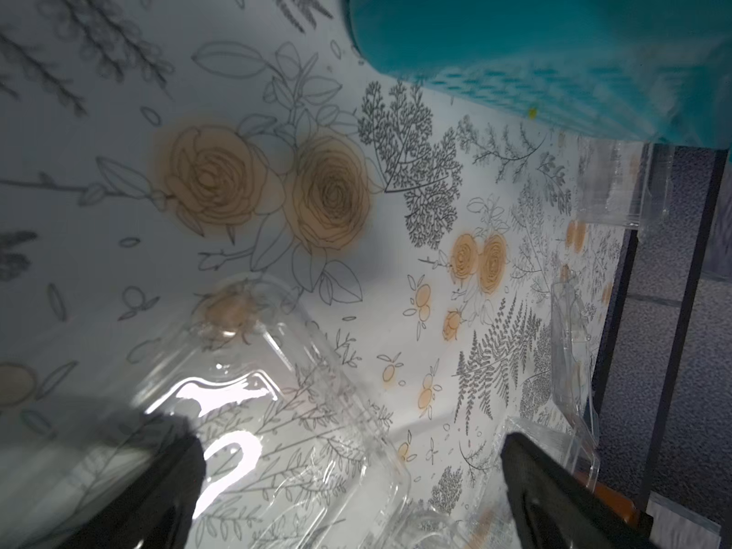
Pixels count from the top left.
hey which is further back, pixel (316, 288) or pixel (703, 287) Pixel (703, 287)
hey which is further back, pixel (434, 217) or pixel (704, 501) Pixel (704, 501)
hey which is further back, pixel (234, 237) or pixel (503, 389) Pixel (503, 389)
How far is pixel (511, 440) from where the picture was taken? 0.092 m
